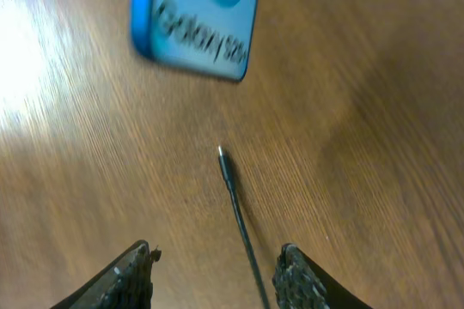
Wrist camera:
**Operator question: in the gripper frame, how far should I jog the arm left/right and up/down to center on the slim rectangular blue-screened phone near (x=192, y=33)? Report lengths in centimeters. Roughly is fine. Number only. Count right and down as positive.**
[-1, -7]

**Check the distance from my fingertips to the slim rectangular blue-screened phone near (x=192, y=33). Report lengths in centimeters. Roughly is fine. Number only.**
8

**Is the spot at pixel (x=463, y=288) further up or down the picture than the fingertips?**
down

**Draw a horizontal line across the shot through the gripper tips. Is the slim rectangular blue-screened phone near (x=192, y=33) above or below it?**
above

